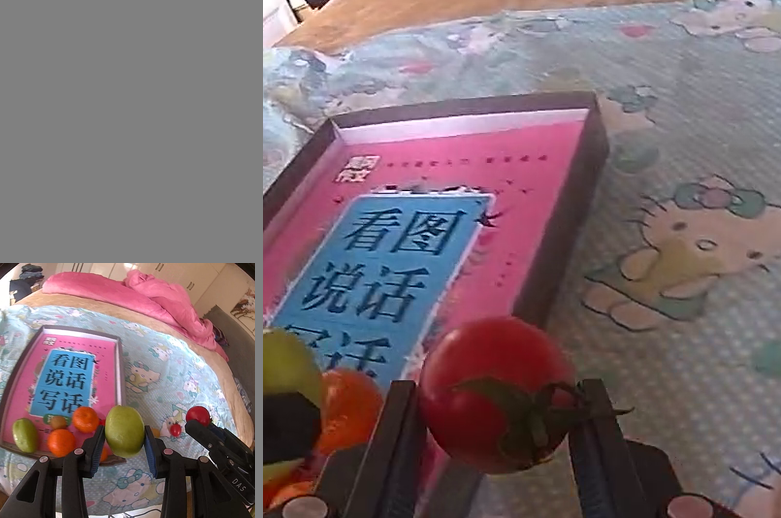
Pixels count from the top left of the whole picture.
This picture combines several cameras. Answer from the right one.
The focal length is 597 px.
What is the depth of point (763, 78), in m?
0.378
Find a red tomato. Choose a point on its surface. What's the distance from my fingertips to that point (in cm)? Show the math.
Where the fingertips would meet: at (505, 408), depth ≈ 12.9 cm
Red tomato: at (483, 371), depth ≈ 10.4 cm
Forward = object depth - fingertip depth = 10.4 - 12.9 = -2.5 cm
Right of the fingertips ≈ -0.4 cm
Down from the fingertips ≈ -1.4 cm
Straight-line distance = √(forward² + right² + down²) = √((-2.5)² + (-0.4)² + (-1.4)²) = 2.9 cm
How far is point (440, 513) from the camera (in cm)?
21.1
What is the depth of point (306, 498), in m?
0.080
